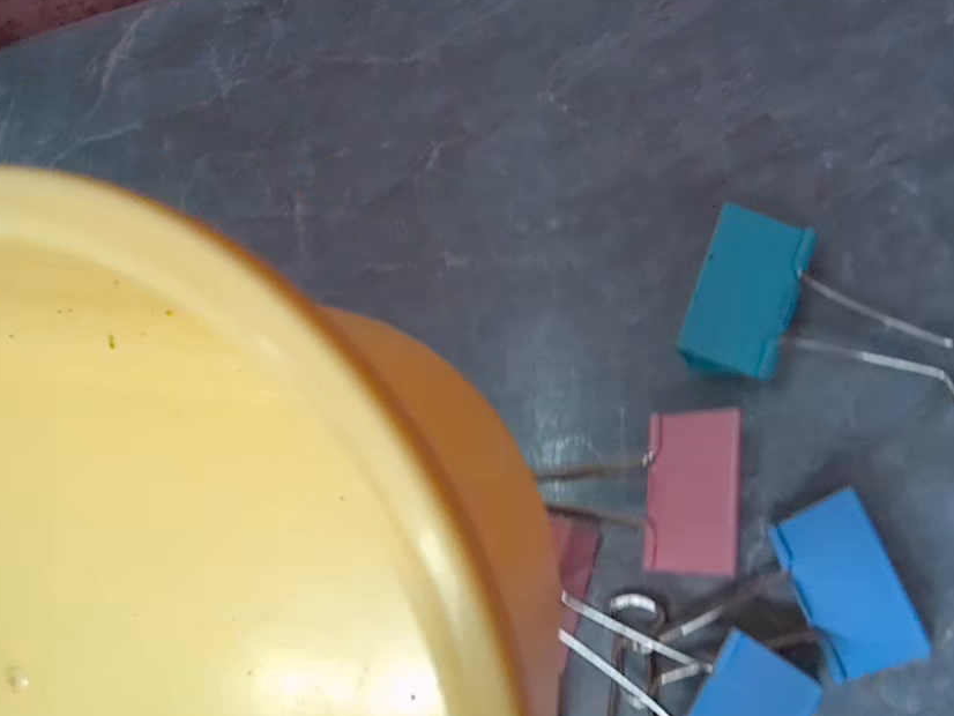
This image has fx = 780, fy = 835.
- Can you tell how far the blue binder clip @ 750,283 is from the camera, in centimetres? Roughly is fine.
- That's 27cm.
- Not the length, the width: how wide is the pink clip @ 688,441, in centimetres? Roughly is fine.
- That'd be about 3cm.
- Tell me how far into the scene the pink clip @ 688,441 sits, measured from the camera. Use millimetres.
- That's 272mm.
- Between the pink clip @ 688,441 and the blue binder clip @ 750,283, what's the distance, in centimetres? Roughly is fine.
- I'd say 6cm.
